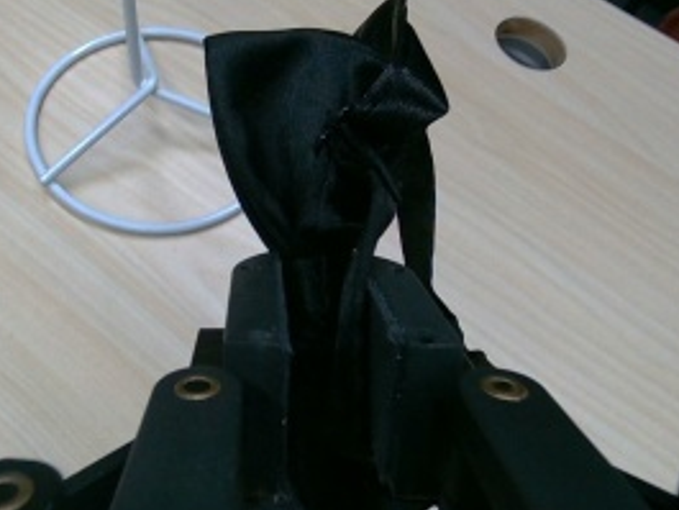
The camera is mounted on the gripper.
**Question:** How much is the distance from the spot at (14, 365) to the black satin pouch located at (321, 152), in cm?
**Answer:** Approximately 19.8 cm.

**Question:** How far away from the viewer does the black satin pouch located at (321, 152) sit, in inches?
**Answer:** Somewhere near 3.5 in.

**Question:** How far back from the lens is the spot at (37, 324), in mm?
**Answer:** Approximately 230 mm.

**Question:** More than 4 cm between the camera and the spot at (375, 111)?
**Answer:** yes

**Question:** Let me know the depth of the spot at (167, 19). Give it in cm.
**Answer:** Depth: 32.7 cm.

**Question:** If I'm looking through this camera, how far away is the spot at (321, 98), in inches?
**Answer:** I'd estimate 3.5 in.

